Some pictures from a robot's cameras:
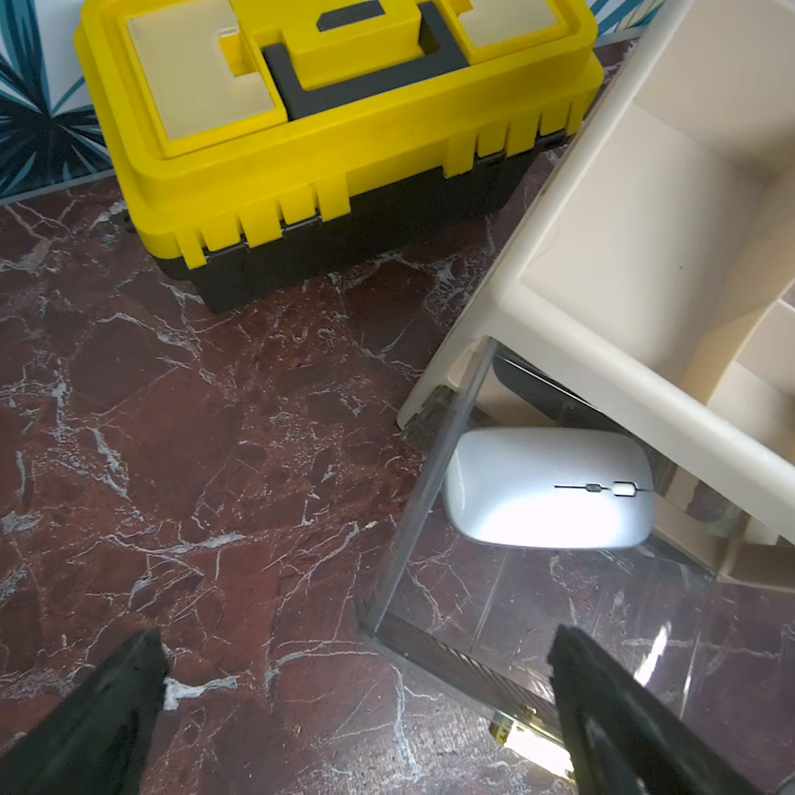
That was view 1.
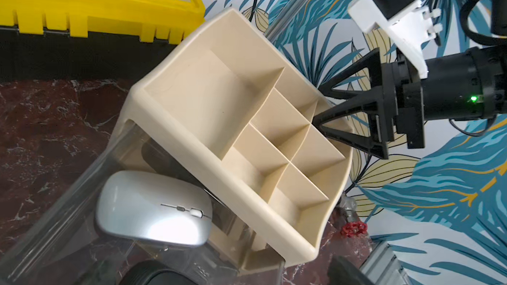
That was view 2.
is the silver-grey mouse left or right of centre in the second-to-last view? right
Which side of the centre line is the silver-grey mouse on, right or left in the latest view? left
